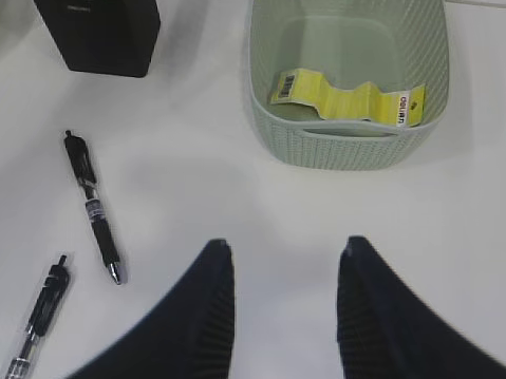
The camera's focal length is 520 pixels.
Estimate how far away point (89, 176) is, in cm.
43.0
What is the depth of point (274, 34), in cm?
50.8
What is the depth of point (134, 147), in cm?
45.5
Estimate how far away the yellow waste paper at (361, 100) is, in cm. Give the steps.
Real size ≈ 12.9 cm
Edge pixels: (277, 88), (422, 109)
Size in the image = sqrt((422 - 277)^2 + (109 - 88)^2) = 147 px
Distance = focal length * real size / size in the image = 520 * 12.9 / 147 = 45.6 cm
